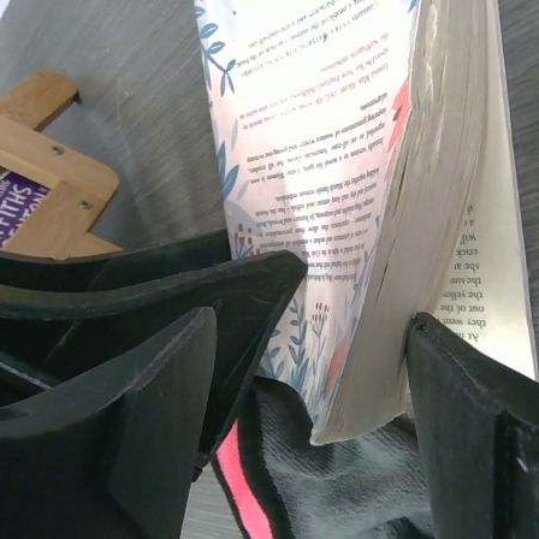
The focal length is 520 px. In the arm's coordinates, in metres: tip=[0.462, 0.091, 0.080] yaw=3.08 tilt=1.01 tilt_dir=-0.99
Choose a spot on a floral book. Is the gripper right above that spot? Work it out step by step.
Floral book: at (351, 48)
Where the gripper would land: (427, 288)
Offset right in the image ≈ -0.013 m
Offset up in the image ≈ 0.083 m
Image right, in the arm's axes = (cos(yaw), sin(yaw)) = (cos(3.08), sin(3.08)) = (-0.998, 0.062)
Image up, in the arm's axes = (-sin(yaw), cos(yaw)) = (-0.062, -0.998)
Move = offset right × image right + offset up × image up = -0.013 × (-0.998, 0.062) + 0.083 × (-0.062, -0.998) = (0.008, -0.084) m
Target = tip + move = (0.462, 0.091) + (0.008, -0.084) = (0.470, 0.007) m
Length of the move = √(0.008² + (-0.084)²) = 0.084 m
Lined up (within 0.02 m)? 0.084 ≥ 0.02, so no
